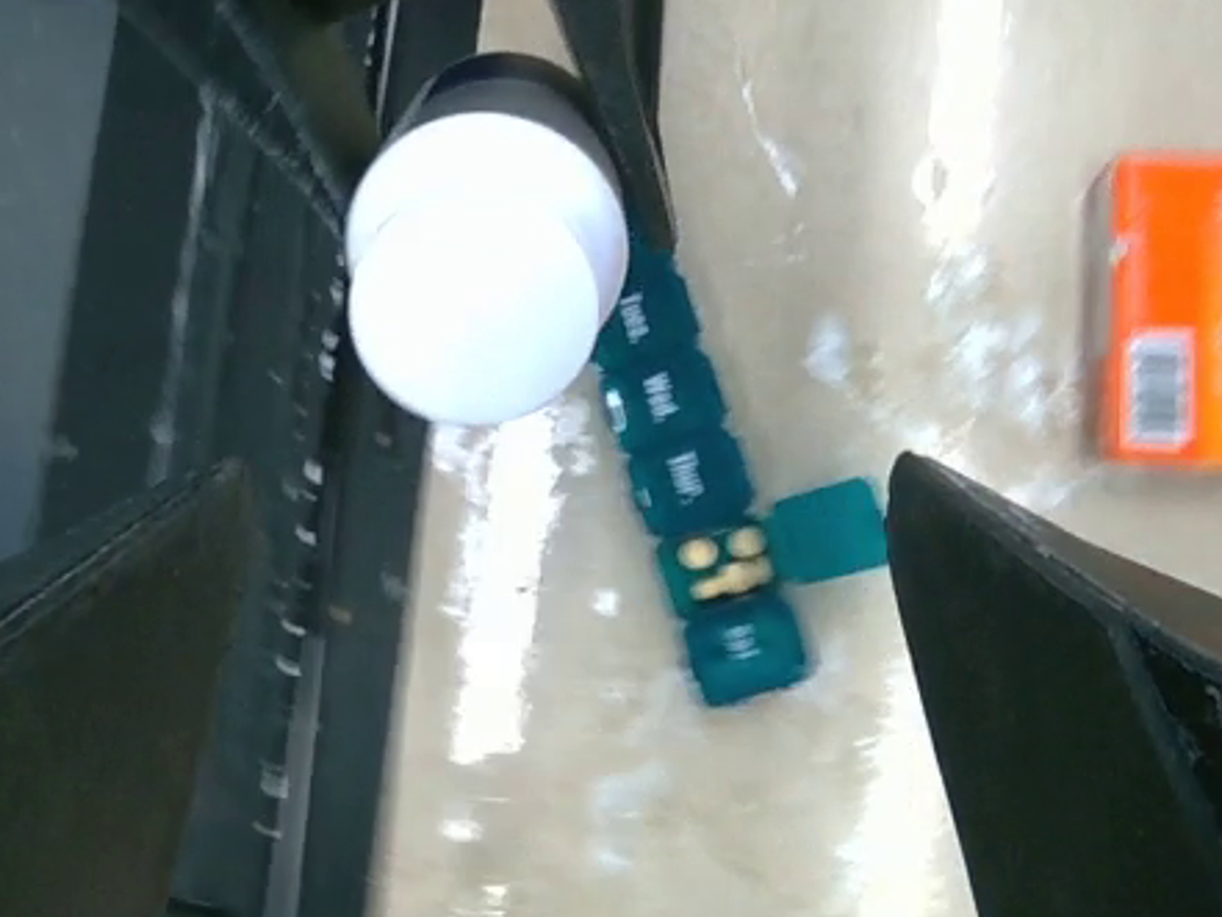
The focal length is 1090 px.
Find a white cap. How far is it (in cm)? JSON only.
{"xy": [489, 228], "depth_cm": 16.5}
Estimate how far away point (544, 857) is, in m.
0.378
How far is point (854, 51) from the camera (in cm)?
39.3
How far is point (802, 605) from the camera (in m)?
0.373
